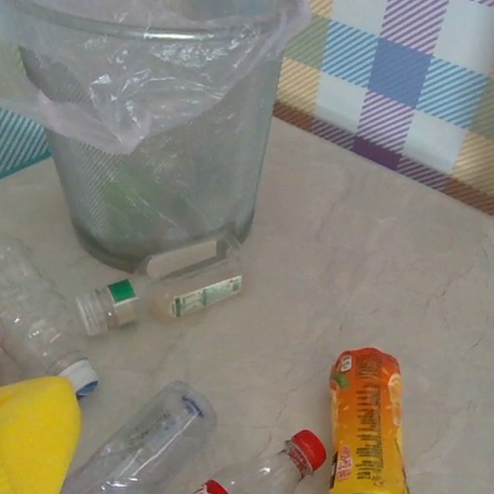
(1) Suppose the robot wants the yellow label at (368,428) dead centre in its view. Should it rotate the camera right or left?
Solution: Right.
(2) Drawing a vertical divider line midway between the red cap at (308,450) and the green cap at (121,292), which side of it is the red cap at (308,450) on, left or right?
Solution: Right.
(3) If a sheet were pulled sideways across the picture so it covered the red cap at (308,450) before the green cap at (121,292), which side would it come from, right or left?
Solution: Right.
